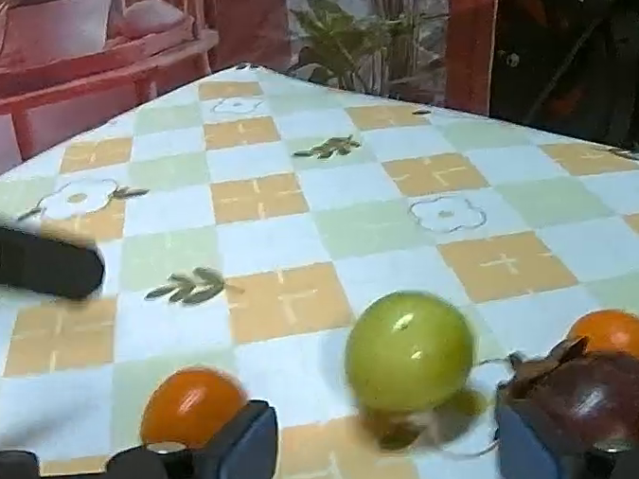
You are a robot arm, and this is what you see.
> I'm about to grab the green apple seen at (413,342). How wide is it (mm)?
Maybe 46 millimetres.
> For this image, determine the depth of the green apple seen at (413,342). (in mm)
Its depth is about 245 millimetres.
